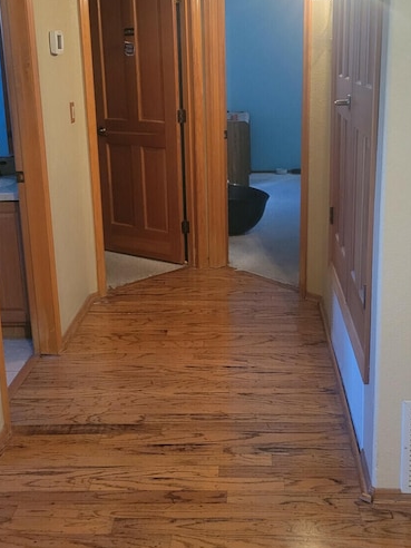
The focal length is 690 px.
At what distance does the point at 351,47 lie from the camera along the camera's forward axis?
2.64m

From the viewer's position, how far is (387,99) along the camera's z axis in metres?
1.94

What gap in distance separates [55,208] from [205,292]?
3.96ft

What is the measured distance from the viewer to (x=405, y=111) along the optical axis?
1932mm

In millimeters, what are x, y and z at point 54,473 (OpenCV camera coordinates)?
(-543, 716, 2527)

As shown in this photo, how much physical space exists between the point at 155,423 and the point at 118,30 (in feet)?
9.54

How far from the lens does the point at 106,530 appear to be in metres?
2.22

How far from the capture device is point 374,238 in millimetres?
2145

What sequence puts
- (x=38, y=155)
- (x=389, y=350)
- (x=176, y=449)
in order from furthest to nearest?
(x=38, y=155) → (x=176, y=449) → (x=389, y=350)

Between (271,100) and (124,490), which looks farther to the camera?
(271,100)

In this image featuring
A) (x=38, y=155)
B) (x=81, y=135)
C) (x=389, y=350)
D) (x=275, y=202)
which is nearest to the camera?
(x=389, y=350)

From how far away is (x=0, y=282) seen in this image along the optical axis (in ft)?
11.6

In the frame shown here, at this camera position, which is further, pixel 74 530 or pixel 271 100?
pixel 271 100

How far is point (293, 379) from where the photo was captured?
3.15 m

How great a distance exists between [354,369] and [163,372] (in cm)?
96

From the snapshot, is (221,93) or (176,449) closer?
(176,449)

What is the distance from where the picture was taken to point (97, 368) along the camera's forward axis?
11.0 feet

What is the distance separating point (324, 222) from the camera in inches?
151

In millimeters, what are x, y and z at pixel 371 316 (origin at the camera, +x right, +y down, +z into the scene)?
(538, 138, 2216)

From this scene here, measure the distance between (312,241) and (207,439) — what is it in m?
1.60

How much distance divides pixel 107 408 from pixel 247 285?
1.62 meters

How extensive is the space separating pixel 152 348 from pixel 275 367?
66 cm

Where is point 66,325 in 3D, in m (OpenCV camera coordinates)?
(-0.73, 0.27, 3.64)
